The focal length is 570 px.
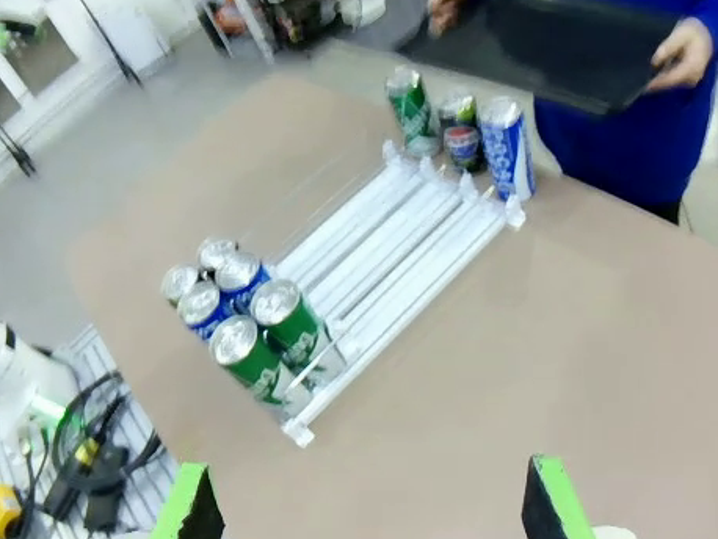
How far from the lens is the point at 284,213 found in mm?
841

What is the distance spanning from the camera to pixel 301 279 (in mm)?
736

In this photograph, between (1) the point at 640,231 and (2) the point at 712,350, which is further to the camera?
(1) the point at 640,231

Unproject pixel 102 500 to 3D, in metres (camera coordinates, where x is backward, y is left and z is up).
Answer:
(-0.796, 0.411, -0.362)

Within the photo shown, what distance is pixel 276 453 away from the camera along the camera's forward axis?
0.597 meters

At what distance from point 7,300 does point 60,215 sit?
1.953 ft

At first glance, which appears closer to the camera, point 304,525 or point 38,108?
point 304,525

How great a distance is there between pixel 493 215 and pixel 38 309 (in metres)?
2.541

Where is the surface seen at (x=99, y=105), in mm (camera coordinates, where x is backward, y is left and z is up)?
(-3845, 1929, 1224)

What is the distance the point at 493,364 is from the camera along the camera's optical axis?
575mm

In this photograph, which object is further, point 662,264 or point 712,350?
point 662,264

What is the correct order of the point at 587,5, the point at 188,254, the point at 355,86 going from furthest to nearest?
the point at 355,86 > the point at 188,254 > the point at 587,5

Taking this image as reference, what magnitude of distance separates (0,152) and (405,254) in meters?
4.256

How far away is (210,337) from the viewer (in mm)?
575

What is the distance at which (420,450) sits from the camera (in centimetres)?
54.4

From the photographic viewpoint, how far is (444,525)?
19.24 inches

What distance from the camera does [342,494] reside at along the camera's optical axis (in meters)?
0.542

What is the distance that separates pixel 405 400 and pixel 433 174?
0.322m

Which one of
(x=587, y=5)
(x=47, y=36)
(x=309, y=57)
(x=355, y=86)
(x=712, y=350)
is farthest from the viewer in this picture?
(x=47, y=36)

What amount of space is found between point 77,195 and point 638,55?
3.188 metres

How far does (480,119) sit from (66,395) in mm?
839

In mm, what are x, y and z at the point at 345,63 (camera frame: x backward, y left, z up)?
(-2864, 76, 1077)

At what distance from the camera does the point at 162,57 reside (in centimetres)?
392.6
